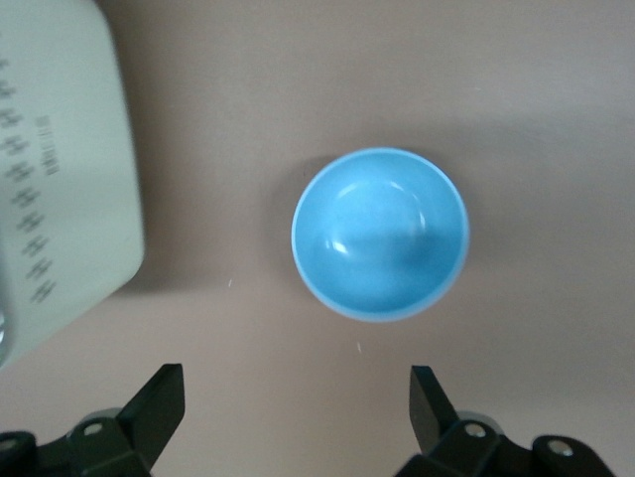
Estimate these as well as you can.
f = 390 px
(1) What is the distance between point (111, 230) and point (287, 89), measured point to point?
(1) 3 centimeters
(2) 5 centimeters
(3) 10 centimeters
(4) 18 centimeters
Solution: (4) 18 centimeters
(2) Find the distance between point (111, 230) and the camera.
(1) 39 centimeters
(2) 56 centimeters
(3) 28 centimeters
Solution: (3) 28 centimeters
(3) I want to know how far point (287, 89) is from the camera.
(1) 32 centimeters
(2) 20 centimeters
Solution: (1) 32 centimeters
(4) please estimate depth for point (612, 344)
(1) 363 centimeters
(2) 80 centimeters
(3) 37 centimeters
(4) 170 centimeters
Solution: (3) 37 centimeters
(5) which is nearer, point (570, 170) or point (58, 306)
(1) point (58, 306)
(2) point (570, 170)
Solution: (1) point (58, 306)
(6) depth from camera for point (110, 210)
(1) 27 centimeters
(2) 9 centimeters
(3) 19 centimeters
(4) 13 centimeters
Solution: (1) 27 centimeters
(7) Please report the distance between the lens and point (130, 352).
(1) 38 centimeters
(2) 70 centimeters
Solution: (1) 38 centimeters
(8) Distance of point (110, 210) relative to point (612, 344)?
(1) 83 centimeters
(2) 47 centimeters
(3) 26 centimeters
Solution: (2) 47 centimeters
